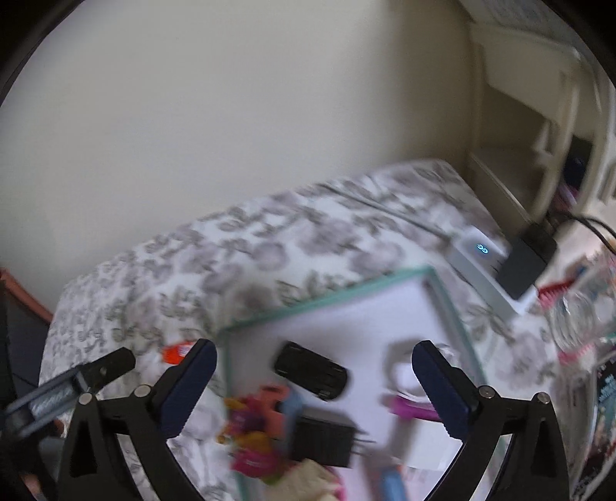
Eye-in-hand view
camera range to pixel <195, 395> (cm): 7.9
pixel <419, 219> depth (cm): 29.0
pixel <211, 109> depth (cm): 28.4
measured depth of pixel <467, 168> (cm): 38.5
